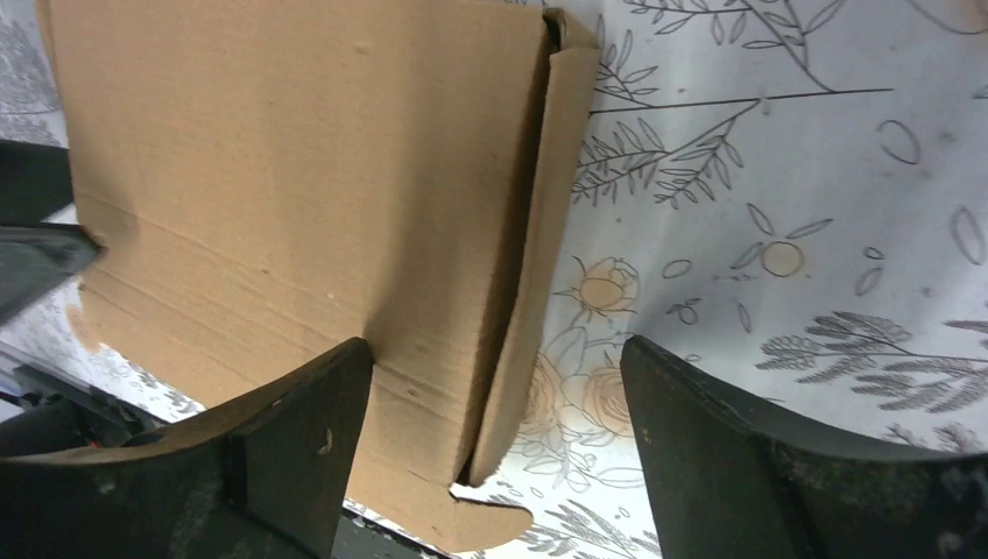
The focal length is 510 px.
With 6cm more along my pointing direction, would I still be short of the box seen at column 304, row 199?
no
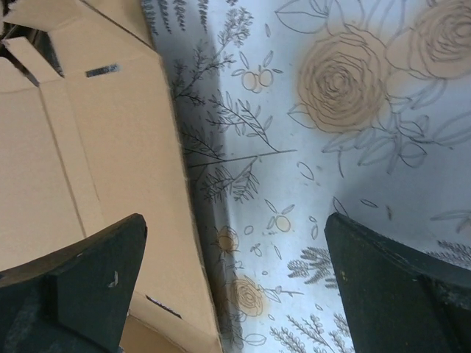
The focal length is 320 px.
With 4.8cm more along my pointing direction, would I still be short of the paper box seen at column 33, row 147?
yes
